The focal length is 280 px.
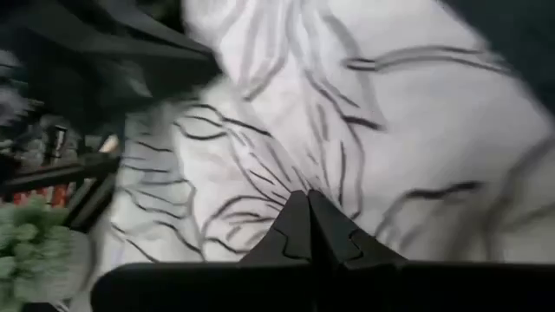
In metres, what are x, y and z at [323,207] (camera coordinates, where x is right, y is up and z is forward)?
(0.013, -0.016, 0.087)

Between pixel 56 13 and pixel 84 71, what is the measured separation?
0.99 inches

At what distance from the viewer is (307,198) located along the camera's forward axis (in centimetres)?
9.7

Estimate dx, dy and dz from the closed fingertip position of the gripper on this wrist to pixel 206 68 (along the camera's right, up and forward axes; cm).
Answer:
(-4.6, 6.1, 2.3)

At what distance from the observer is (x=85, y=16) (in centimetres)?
12.9

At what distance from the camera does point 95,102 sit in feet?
0.471

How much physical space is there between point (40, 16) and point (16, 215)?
0.334m

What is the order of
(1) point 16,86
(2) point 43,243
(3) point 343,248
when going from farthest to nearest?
(2) point 43,243
(1) point 16,86
(3) point 343,248

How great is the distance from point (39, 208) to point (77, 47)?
34.8 cm

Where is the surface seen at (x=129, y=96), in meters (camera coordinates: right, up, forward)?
(-0.078, 0.031, 0.143)

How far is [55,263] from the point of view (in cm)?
34.7

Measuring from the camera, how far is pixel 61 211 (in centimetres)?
38.6

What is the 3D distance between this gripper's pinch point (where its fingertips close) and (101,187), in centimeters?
40.4

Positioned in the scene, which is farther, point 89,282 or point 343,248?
point 89,282

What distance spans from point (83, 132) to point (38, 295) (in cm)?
33.4

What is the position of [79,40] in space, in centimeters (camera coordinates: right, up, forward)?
(-9.0, 5.2, 12.4)

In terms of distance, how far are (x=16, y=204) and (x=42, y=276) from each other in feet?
0.314

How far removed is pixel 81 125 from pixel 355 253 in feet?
0.488

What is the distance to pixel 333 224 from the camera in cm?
7.6

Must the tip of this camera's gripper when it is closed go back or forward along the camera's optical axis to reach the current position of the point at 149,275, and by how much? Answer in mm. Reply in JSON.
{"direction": "back", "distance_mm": 75}

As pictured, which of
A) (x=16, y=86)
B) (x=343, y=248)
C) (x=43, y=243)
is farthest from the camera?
(x=43, y=243)

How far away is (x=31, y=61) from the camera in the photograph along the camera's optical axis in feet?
0.400

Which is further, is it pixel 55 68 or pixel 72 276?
pixel 72 276

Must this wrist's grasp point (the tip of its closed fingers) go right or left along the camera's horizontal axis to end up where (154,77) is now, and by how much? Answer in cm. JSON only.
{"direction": "left", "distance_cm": 7.1}

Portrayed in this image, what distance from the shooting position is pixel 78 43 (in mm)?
124

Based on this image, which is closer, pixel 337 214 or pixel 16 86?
pixel 337 214

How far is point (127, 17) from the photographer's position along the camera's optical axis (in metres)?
0.138
